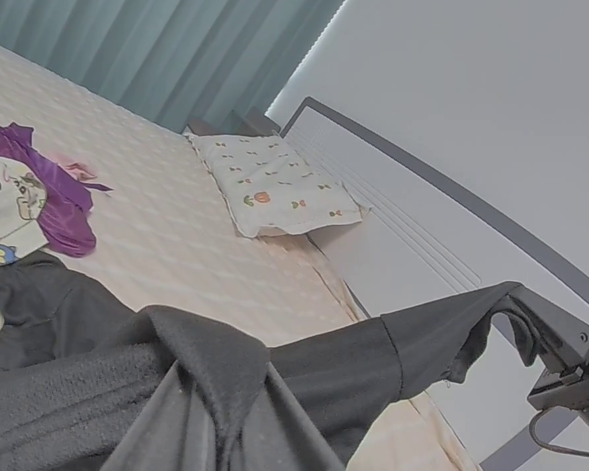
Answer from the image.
Compared with pixel (x=11, y=333), pixel (x=246, y=297) is farther from the lens by 41.8 cm.
The z-distance from the camera to pixel (x=65, y=66) is 121.4 cm.
Of pixel (x=206, y=181) and pixel (x=245, y=84), the camera is closer to pixel (x=206, y=181).
The image puts pixel (x=525, y=43) at a depth of 84.8 cm.
Straight-line distance, pixel (x=11, y=333) to pixel (x=246, y=297): 45.9 cm.
The vector from pixel (x=65, y=66) to pixel (x=245, y=84) has a length of 92.4 cm.
